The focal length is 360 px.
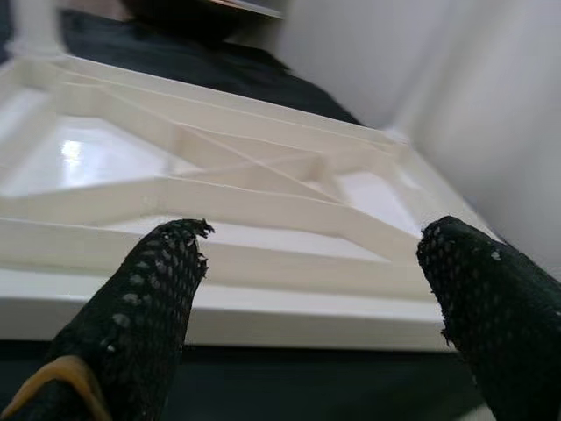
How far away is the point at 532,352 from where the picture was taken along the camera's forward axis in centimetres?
6.1

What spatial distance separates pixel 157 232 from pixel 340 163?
13.40 inches

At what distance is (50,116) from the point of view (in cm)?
29.9

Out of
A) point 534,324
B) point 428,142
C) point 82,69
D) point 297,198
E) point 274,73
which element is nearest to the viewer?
point 534,324

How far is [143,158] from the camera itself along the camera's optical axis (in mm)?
302

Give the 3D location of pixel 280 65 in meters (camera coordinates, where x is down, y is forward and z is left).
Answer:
(-0.309, 0.770, 0.010)

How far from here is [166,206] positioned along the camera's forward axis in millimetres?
236

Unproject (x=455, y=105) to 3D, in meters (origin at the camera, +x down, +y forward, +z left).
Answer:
(-0.140, 0.488, -0.236)

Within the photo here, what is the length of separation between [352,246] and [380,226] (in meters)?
0.027

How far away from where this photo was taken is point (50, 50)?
0.357m

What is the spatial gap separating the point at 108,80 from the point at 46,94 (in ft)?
0.196

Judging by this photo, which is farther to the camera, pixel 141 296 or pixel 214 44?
pixel 214 44

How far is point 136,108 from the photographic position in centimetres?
32.4

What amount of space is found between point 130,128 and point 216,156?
0.090 meters

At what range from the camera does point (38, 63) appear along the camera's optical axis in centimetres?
34.7

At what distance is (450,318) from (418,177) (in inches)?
14.92

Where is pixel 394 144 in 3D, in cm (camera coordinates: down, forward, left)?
(-8.3, 46.8, -14.5)

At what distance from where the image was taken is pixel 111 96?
0.328 metres

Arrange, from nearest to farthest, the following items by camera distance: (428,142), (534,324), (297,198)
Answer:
(534,324)
(297,198)
(428,142)

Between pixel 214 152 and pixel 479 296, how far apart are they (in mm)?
270

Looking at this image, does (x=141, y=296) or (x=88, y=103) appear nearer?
(x=141, y=296)

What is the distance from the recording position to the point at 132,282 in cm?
6.5

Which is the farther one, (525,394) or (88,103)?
(88,103)
